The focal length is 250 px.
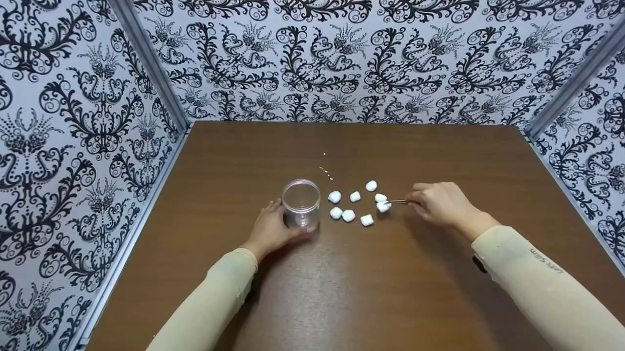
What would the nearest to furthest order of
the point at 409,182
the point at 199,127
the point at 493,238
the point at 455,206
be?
the point at 493,238, the point at 455,206, the point at 409,182, the point at 199,127

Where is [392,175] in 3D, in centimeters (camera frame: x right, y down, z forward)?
(23.7, 0.8, 73.9)

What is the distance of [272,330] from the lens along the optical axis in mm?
500

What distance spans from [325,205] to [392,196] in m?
0.179

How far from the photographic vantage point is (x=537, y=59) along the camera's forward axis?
2.231 ft

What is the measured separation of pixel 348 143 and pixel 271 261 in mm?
457

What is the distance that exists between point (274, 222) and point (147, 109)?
1.729ft

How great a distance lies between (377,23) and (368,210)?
0.453 metres

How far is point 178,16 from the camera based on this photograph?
0.637 metres

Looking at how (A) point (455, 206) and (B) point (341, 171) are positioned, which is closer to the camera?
(A) point (455, 206)

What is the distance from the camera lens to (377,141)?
844 mm

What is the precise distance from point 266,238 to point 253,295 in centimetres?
12.4

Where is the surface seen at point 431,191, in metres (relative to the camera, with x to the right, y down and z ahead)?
(0.241, 0.036, 0.508)

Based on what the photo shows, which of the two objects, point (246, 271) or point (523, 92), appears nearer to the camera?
point (246, 271)

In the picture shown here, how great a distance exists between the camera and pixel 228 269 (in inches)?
17.41

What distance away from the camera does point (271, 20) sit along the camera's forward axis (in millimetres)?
620

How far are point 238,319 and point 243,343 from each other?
0.042 m

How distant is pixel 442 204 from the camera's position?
495mm

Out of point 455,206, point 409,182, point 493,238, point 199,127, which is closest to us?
point 493,238

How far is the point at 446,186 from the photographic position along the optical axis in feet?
1.694

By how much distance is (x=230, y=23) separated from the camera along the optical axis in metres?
0.636

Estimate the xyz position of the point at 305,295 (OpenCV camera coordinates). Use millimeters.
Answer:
(-12, 254, 528)

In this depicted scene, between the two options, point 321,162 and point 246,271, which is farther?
point 321,162
